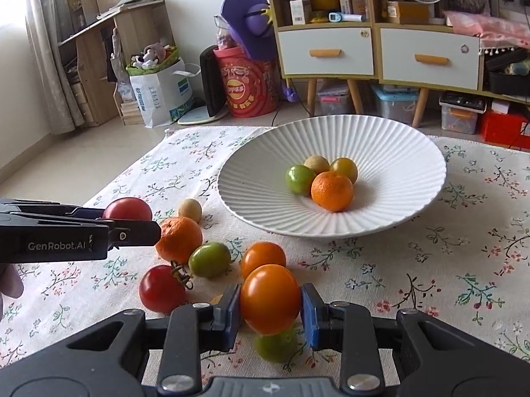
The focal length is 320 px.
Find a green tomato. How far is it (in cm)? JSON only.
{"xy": [300, 179], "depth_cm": 29.1}
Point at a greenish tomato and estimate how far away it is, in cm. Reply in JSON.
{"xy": [210, 259], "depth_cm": 24.0}
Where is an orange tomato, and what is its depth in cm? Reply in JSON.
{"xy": [271, 297], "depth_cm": 12.7}
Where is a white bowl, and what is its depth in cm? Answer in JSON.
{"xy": [400, 151], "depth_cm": 29.3}
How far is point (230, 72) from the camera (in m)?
1.296
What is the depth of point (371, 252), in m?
0.237
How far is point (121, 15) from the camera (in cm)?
129.9
